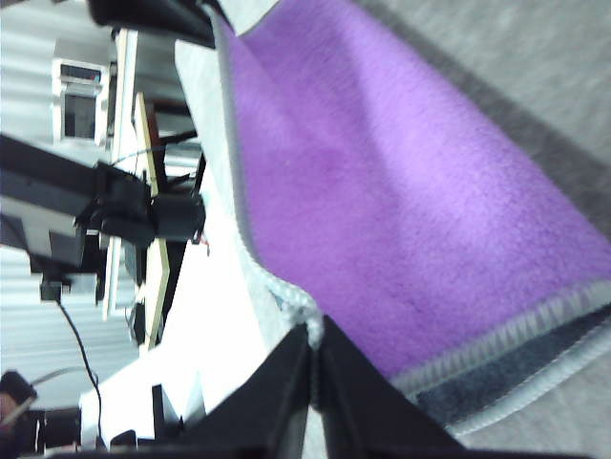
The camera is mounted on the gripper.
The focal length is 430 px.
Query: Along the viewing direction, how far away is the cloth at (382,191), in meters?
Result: Looks like 0.183 m.
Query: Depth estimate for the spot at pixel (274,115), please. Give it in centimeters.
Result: It's roughly 22.6 cm from the lens.
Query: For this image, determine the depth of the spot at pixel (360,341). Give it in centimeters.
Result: The camera is 14.7 cm from the spot at pixel (360,341).
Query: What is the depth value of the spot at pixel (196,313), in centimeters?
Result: It's about 60.5 cm away.
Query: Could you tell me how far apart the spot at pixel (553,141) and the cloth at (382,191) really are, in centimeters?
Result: Approximately 6.5 cm.
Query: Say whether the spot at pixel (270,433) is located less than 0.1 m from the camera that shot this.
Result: yes
